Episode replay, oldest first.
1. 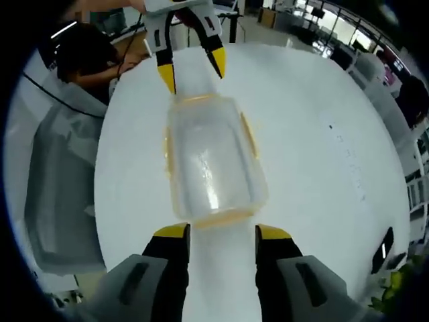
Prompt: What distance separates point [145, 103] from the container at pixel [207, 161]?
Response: Straight line: 22.6 cm.

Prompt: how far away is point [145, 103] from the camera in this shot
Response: Point [145, 103] sits about 29.8 cm away.

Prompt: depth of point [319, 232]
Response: Around 19.0 cm.

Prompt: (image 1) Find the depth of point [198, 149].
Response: 24.9 cm from the camera.

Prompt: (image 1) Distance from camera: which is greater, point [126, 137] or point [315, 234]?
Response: Point [126, 137] is farther.

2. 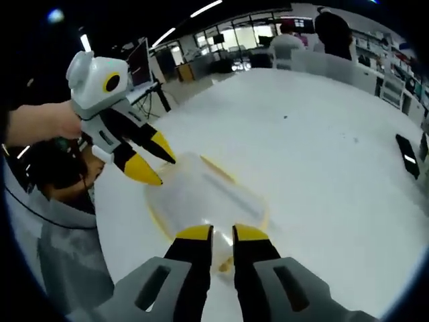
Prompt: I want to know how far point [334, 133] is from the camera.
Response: 26.3 cm or so.

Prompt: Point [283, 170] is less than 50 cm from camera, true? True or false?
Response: True.

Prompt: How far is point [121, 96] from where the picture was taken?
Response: Around 14.8 cm.

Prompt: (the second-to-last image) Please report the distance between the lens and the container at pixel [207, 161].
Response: Estimated at 24.1 cm.

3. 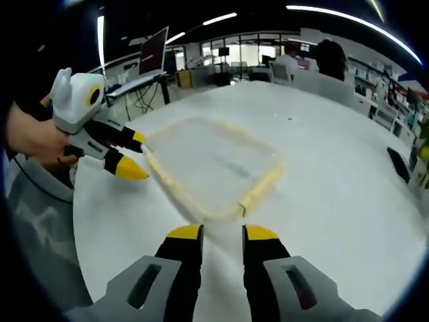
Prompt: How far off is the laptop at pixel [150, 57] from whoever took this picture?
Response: It's about 51.6 cm away.

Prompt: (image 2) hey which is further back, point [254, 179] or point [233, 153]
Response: Point [233, 153] is farther.

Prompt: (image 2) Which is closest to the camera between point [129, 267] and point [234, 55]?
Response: Point [129, 267], by the look of it.

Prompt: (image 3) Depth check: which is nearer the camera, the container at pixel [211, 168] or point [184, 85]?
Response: Should be the container at pixel [211, 168].

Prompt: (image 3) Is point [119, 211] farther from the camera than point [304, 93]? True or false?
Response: False.

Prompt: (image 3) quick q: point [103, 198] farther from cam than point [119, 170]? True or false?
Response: True.

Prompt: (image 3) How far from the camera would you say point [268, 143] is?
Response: About 27.5 cm from the camera.

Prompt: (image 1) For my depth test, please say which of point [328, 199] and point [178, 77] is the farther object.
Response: Looks like point [178, 77].

